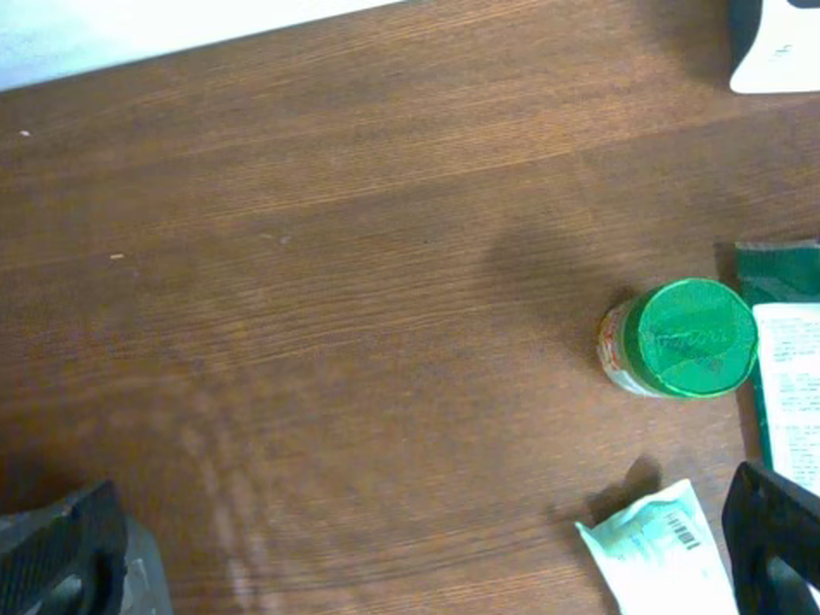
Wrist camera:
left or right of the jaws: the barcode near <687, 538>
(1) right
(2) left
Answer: (1) right
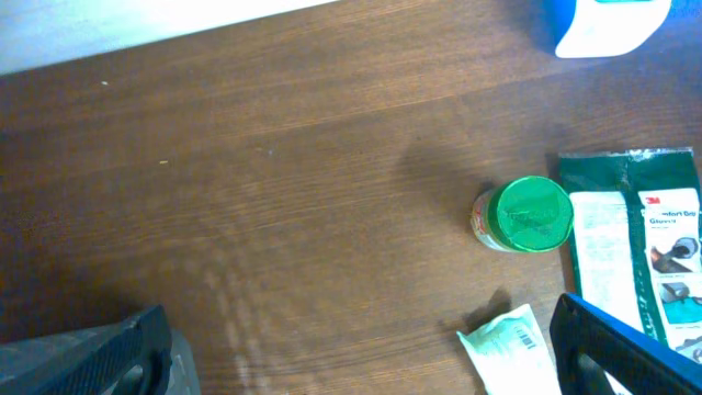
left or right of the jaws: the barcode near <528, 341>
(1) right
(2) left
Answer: (1) right
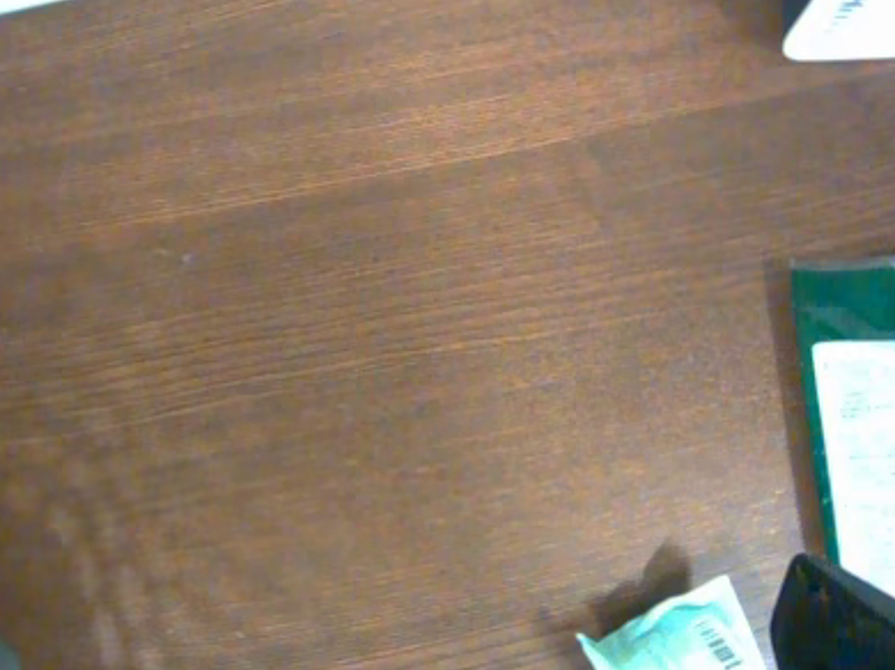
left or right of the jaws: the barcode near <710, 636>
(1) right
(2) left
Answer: (1) right
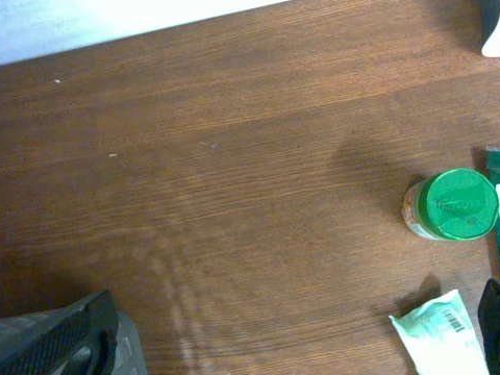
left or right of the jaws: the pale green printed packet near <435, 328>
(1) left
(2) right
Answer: (2) right
